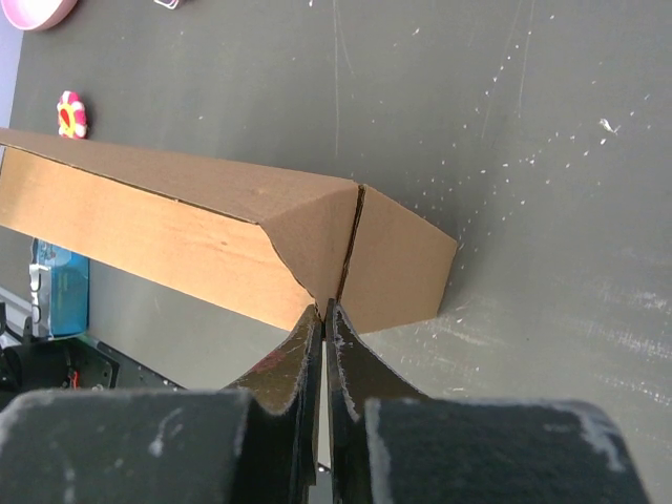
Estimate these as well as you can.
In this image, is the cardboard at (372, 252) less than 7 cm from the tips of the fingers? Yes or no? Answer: Yes.
